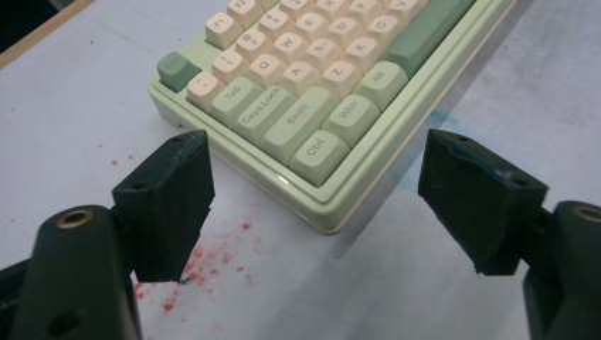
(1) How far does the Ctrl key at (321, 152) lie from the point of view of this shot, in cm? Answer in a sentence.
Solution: Relative to the camera, the Ctrl key at (321, 152) sits at a depth of 12.8 centimeters.
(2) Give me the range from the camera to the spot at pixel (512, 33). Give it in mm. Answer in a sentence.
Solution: Seen from the camera, the spot at pixel (512, 33) lies at a depth of 172 millimeters.
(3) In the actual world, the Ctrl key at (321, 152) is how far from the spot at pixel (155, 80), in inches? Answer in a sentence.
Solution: The vector from the Ctrl key at (321, 152) to the spot at pixel (155, 80) has a length of 4.6 inches.
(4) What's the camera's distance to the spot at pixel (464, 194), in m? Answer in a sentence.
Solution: From the lens, the spot at pixel (464, 194) is about 0.087 meters away.
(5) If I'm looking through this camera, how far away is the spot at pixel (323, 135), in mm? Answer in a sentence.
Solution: The distance from the camera to the spot at pixel (323, 135) is 132 millimeters.
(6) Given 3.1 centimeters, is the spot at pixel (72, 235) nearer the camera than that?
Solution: No
